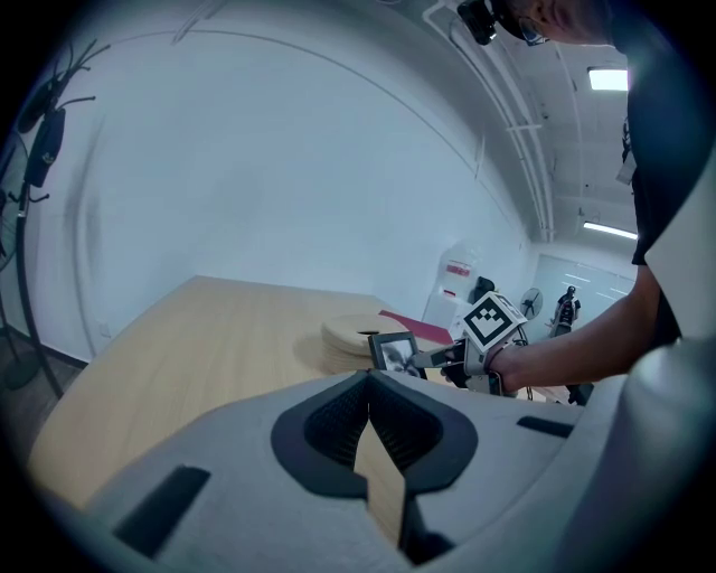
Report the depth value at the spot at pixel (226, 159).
0.533m

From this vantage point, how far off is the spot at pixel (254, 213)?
0.680m

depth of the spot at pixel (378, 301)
1.031m

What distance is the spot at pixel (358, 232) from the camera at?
0.979m

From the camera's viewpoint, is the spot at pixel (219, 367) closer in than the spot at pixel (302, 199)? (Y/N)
Y

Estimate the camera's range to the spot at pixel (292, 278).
0.863m

